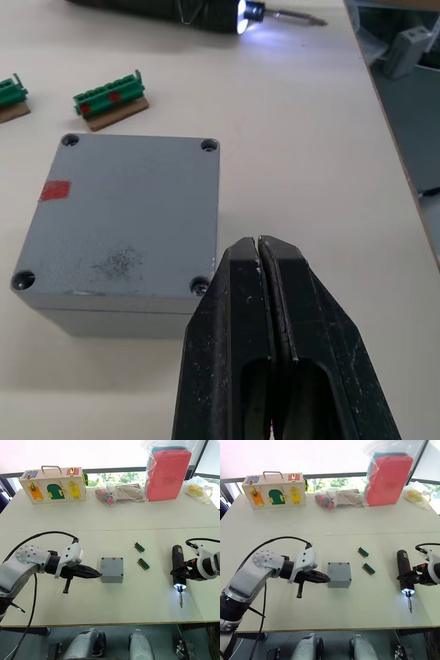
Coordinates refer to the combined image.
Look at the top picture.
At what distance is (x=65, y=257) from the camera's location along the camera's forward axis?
0.439 ft

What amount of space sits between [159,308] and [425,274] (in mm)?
153

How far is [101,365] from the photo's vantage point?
0.17m

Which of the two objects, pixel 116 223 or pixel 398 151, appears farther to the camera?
pixel 398 151

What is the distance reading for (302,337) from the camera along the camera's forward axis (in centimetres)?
6.0

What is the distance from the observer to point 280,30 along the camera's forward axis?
1.046 ft

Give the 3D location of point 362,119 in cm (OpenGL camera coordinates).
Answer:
(10.5, 7.4, -26.5)

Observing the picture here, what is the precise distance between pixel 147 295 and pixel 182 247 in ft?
0.07

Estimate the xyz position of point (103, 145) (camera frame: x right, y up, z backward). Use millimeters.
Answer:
(-52, 34, -164)

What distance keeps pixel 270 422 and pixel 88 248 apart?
0.10m

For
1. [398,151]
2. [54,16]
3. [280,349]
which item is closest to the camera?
[280,349]

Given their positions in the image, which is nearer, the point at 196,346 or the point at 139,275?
the point at 196,346

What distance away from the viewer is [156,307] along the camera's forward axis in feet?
0.45

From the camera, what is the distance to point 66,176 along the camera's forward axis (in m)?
0.15

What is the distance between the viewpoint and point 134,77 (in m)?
0.25

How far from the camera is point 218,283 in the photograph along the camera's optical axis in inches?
2.96
